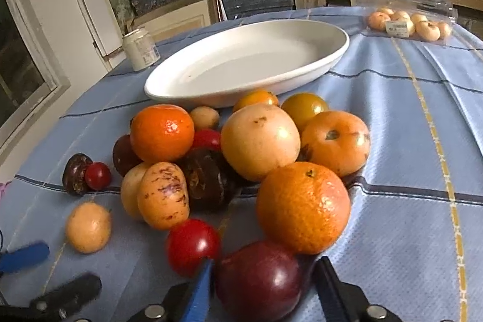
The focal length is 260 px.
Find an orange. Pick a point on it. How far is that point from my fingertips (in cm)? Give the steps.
Where the fingertips would meet: at (266, 270), depth ~ 12.9 cm
Orange: at (304, 206), depth ~ 11.2 cm
Forward = object depth - fingertip depth = 11.2 - 12.9 = -1.7 cm
Right of the fingertips ~ 1.7 cm
Down from the fingertips ~ -3.4 cm
Straight-line distance = sqrt(forward**2 + right**2 + down**2) = sqrt((-1.7)**2 + 1.7**2 + (-3.4)**2) = 4.2 cm
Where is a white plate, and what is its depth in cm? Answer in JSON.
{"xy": [276, 56], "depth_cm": 30.0}
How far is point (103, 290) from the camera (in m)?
0.146
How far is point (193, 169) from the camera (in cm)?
15.4
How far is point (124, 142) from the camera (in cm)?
18.7
